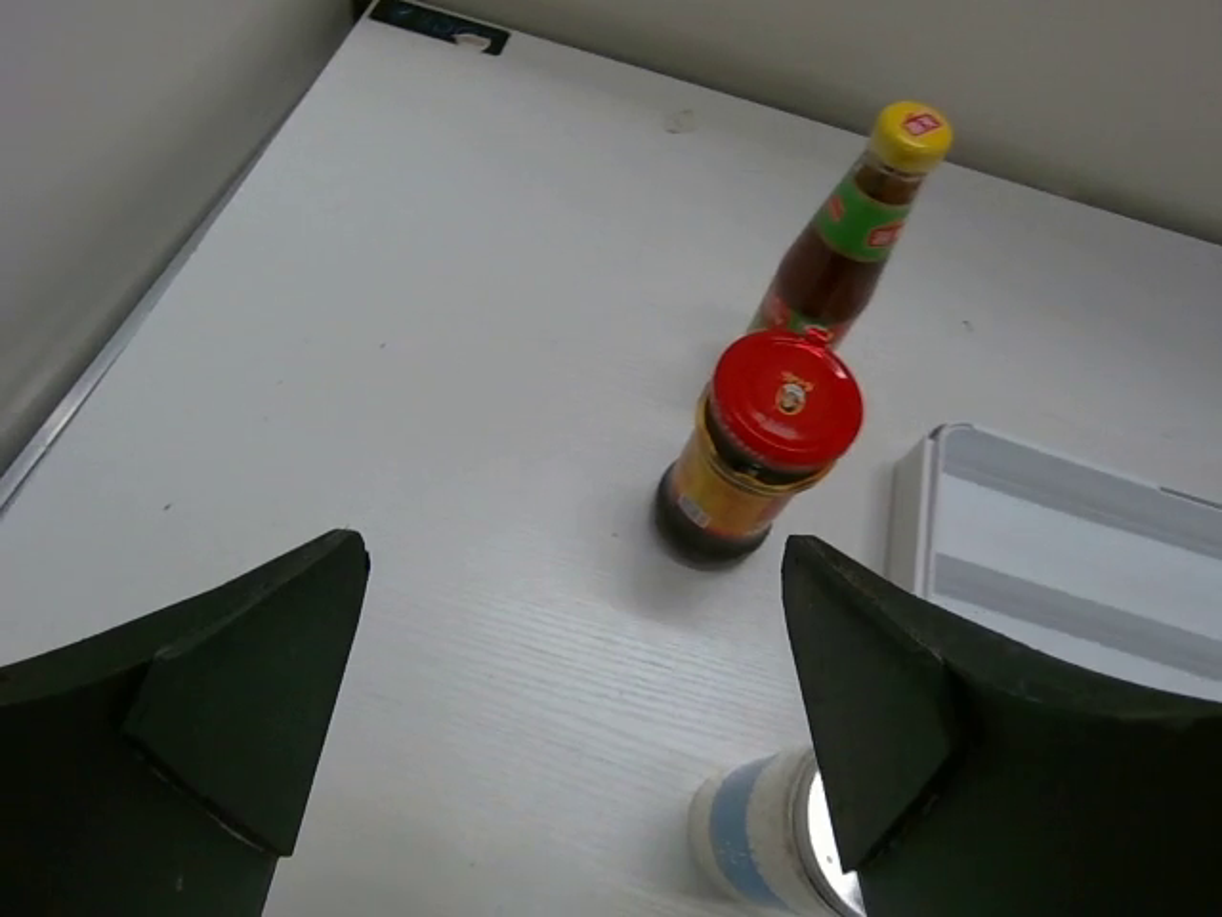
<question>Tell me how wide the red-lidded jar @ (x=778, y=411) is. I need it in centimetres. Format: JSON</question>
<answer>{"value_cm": 5.8}</answer>
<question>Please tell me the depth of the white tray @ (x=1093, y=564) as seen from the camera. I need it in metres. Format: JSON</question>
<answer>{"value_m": 0.444}</answer>
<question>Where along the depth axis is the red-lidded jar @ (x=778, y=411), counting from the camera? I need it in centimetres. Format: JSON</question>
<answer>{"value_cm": 30.7}</answer>
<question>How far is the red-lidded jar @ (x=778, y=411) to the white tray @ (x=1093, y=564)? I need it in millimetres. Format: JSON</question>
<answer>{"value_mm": 274}</answer>
